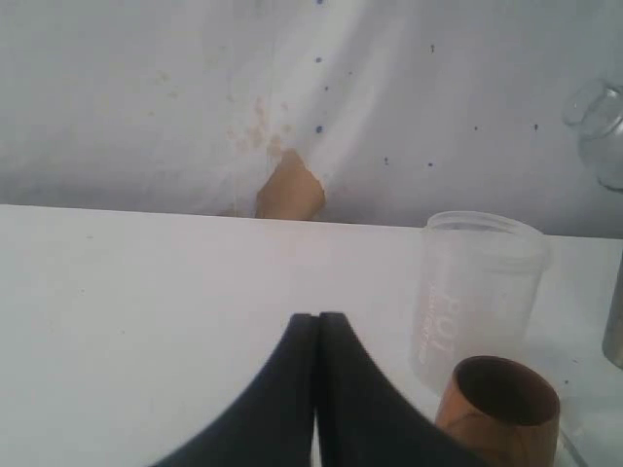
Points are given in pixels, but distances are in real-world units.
From the spot at pixel <100, 359> to the spot at pixel <136, 444> it is 10.5 cm.
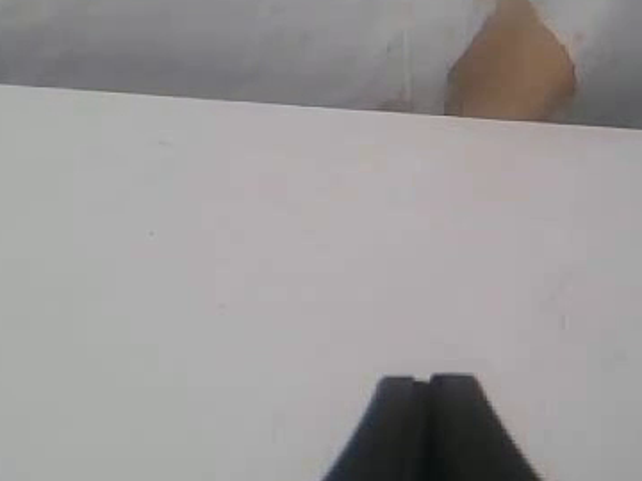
From the spot at pixel <378, 93> to the spot at pixel <332, 412> it is 43.2 cm.
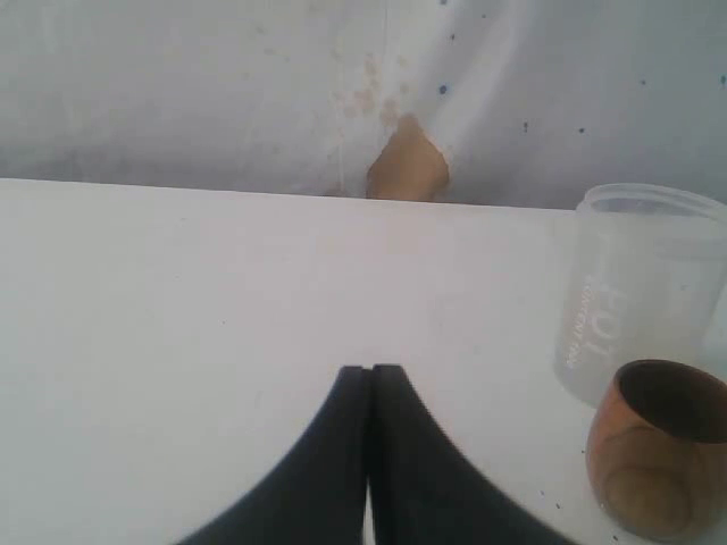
From the frosted translucent tub at <636, 296> to the brown wooden cup at <659, 454> it is 10.6 cm.
